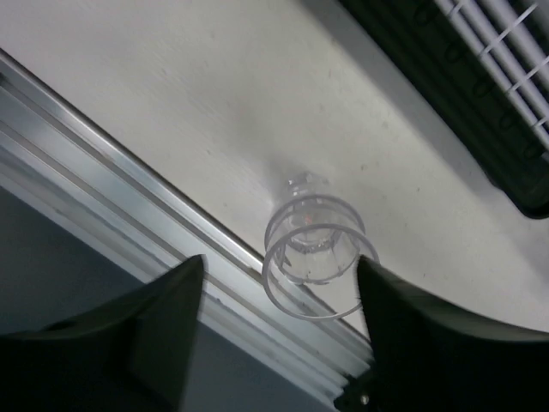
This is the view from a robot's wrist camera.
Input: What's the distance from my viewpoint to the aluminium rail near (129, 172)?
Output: 26.3 cm
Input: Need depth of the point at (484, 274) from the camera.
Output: 31.1 cm
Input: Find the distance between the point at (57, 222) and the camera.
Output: 27.7 cm
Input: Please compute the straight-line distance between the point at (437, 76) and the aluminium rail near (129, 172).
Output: 22.8 cm
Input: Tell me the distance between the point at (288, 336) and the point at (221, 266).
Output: 10.1 cm
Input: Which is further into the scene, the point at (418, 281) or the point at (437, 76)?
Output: the point at (418, 281)
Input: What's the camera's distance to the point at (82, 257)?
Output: 29.3 cm
